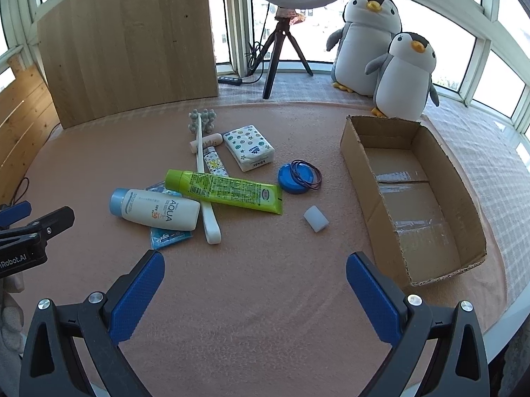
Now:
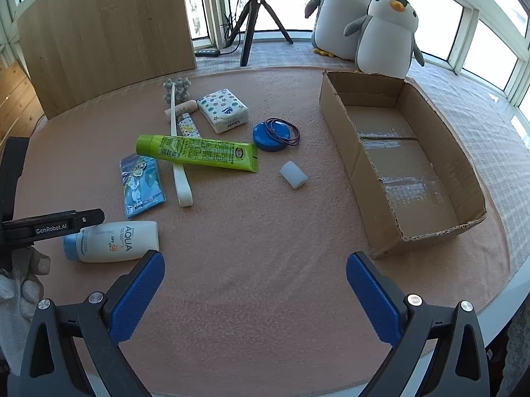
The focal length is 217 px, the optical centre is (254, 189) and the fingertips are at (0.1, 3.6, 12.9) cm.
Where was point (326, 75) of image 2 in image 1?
[350, 120]
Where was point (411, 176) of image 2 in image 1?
[421, 220]
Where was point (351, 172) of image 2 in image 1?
[369, 218]
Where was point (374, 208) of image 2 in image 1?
[387, 254]
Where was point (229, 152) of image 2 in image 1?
[256, 193]
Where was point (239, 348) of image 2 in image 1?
[260, 374]
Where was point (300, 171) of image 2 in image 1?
[322, 215]
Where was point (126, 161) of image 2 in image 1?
[151, 191]
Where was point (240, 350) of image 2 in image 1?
[261, 376]
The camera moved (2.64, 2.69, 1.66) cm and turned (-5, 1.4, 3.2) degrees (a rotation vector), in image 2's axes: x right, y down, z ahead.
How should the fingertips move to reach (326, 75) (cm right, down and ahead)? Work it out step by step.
Match in image 1: (350, 120)
Lens distortion: too large to triangulate
Depth: about 26.2 cm
Right of the camera: about 10.1 cm
Down from the camera: about -16.0 cm
Offset = (right, down, depth) - fingertips = (10.1, -16.0, 26.2) - (0.1, 3.6, 12.9) = (10.0, -19.6, 13.3) cm
Between the fingers? no
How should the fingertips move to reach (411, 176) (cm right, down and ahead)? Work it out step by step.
Match in image 1: (421, 220)
Lens distortion: too large to triangulate
Depth: about 24.1 cm
Right of the camera: about 21.6 cm
Down from the camera: about -1.8 cm
Offset = (right, down, depth) - fingertips = (21.6, -1.8, 24.1) - (0.1, 3.6, 12.9) = (21.5, -5.4, 11.2) cm
Between the fingers? no
